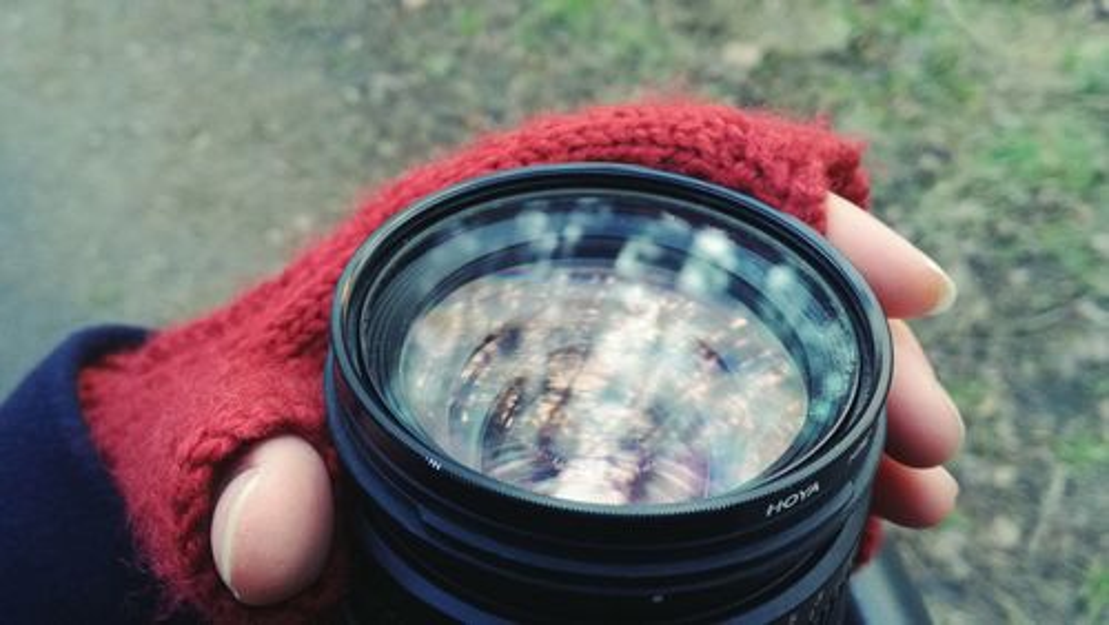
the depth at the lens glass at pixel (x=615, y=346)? It's 309mm away.
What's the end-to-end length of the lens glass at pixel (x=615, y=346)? I make the lens glass at pixel (x=615, y=346) about 68mm.
